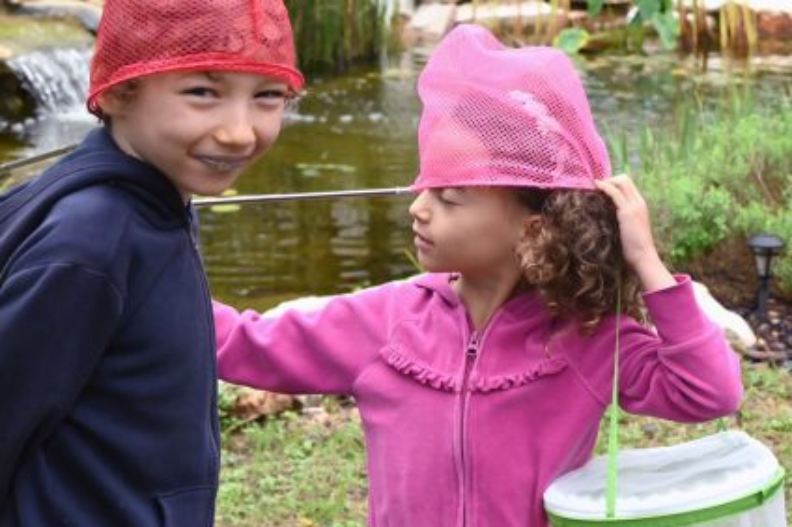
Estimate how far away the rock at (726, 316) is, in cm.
494.5
